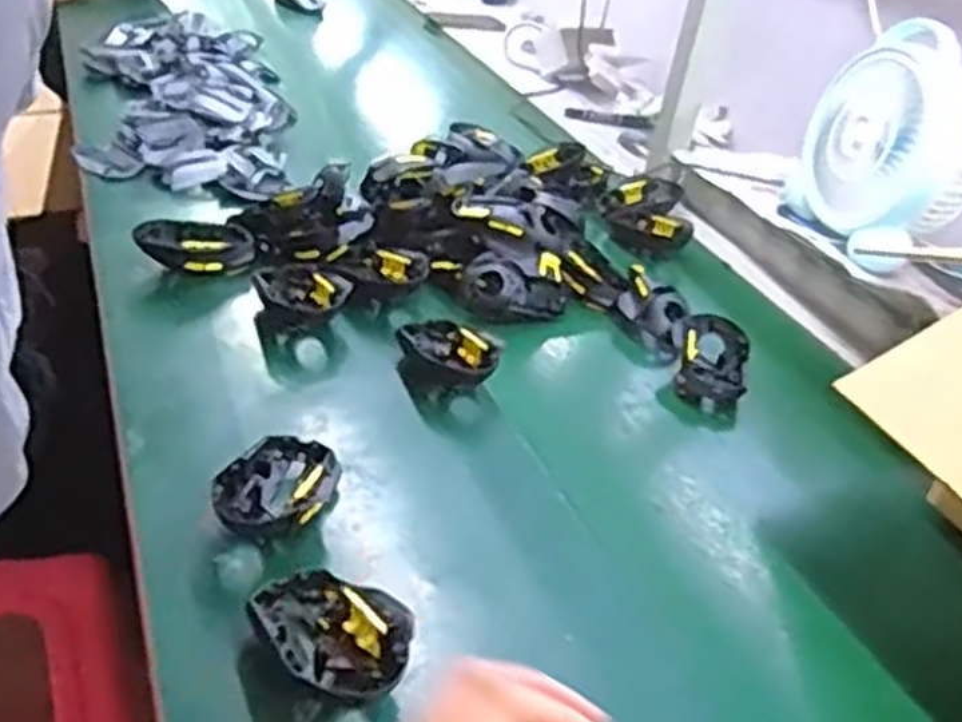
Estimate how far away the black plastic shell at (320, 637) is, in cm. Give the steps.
Endpoints: (245, 604), (409, 662)
Actual span ≈ 10.0 cm
Span in pixels = √((409 − 245)² + (662 − 604)²) = 174 px
Focal length ≈ 1020 px
Distance = focal length × actual span ÷ span in pixels = 1020 × 10.0 ÷ 174 = 58.6 cm
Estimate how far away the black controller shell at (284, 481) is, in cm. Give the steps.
Endpoints: (211, 487), (337, 487)
Actual span ≈ 8.8 cm
Span in pixels = 337 − 211 = 126 px
Distance = focal length × actual span ÷ span in pixels = 1020 × 8.8 ÷ 126 = 71.2 cm
